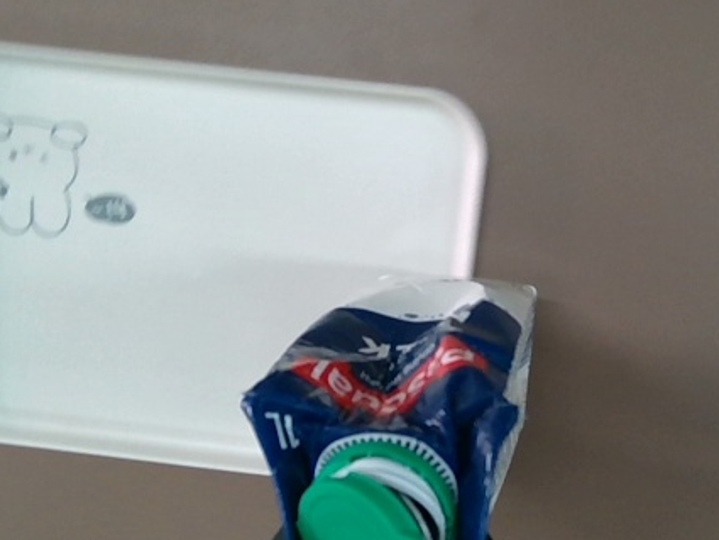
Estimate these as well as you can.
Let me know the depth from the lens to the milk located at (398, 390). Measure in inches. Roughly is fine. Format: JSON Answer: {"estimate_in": 6}
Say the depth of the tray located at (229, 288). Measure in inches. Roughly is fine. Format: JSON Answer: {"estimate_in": 15}
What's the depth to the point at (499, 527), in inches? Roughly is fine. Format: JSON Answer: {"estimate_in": 15}
